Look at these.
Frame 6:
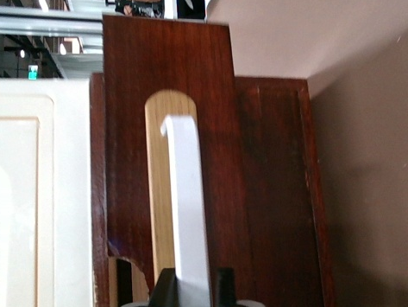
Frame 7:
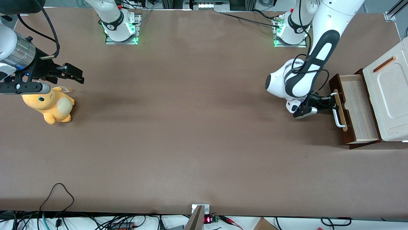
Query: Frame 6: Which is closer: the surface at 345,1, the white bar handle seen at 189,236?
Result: the white bar handle seen at 189,236
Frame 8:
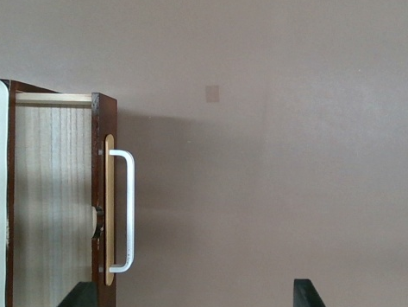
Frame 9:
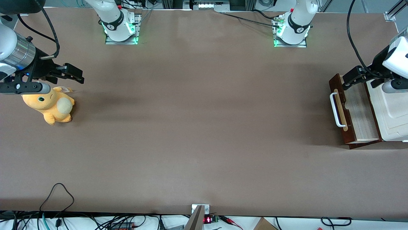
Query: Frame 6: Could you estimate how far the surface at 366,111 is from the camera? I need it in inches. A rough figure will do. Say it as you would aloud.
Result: ten inches
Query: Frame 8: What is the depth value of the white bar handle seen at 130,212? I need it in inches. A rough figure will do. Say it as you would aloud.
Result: eighteen inches
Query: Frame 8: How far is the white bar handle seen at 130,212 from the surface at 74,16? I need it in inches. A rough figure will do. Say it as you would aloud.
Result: fourteen inches
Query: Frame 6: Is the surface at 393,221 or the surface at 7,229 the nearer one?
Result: the surface at 393,221
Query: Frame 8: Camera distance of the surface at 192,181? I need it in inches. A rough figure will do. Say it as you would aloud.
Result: twenty-four inches
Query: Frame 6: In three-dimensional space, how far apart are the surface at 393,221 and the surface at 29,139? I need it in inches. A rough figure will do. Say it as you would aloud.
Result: eleven inches
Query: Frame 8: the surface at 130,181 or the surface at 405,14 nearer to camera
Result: the surface at 130,181
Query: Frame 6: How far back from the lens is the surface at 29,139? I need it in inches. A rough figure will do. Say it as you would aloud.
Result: eleven inches
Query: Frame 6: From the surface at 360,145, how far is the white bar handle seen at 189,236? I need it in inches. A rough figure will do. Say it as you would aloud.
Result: seven inches
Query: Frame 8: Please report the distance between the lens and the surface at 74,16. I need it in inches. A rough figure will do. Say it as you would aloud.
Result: twenty-three inches
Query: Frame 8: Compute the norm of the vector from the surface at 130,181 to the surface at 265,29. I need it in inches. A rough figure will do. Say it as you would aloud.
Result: fourteen inches
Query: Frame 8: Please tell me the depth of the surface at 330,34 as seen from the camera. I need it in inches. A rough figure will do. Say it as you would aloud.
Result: twenty-three inches
